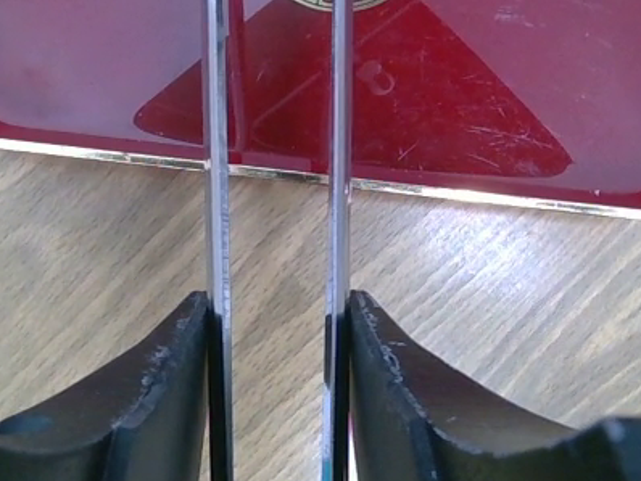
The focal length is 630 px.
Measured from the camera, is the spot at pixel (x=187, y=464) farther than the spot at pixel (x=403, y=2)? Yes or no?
no

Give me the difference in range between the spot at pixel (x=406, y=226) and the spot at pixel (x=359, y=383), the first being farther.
approximately 6.1 centimetres

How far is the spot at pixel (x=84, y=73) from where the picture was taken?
approximately 18.0 centimetres

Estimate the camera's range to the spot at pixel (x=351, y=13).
approximately 18.3 centimetres

